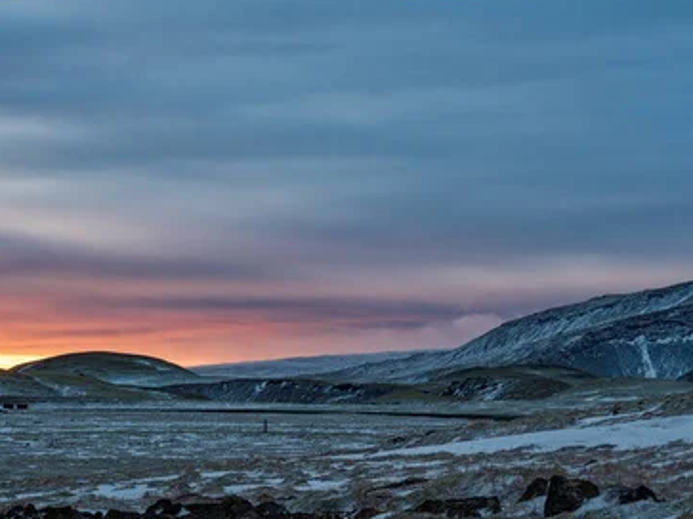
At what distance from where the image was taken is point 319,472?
47.4 meters

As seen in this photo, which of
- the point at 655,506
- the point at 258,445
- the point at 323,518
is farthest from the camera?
the point at 258,445

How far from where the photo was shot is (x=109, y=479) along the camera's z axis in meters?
46.6

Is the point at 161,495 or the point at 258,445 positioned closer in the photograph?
the point at 161,495

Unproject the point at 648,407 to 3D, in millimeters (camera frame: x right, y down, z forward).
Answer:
(14585, 7159, 61895)

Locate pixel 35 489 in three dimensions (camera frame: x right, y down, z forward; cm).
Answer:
(-1064, 786, 4336)

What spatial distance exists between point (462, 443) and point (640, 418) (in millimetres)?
8119

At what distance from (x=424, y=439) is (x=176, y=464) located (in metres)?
12.7

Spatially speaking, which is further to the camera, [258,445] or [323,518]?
[258,445]

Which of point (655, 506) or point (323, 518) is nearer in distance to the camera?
point (655, 506)

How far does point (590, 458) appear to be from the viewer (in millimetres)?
44178

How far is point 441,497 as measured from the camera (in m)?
32.9

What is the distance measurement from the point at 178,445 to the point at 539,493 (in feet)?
160

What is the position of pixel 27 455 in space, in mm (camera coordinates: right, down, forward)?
(-16576, 10178, 65935)

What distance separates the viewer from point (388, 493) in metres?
35.0

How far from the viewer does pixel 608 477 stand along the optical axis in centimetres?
3451

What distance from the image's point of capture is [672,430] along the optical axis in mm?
48436

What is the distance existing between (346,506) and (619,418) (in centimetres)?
2588

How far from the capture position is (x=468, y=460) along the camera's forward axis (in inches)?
1878

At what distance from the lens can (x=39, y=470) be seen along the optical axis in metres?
56.5

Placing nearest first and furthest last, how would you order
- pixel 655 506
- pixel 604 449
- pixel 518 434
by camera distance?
pixel 655 506 < pixel 604 449 < pixel 518 434

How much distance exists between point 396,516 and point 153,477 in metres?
20.0

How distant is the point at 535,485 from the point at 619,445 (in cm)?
1818
